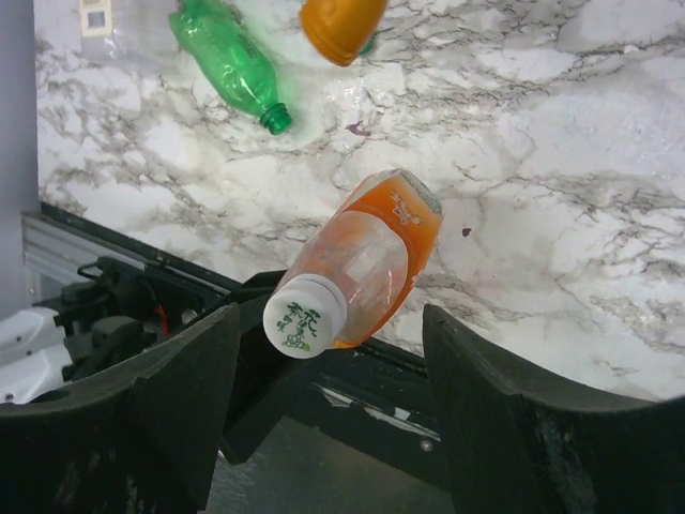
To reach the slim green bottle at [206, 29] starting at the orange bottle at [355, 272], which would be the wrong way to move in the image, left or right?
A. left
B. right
B
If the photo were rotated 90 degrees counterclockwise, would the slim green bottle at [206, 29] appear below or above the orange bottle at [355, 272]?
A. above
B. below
B
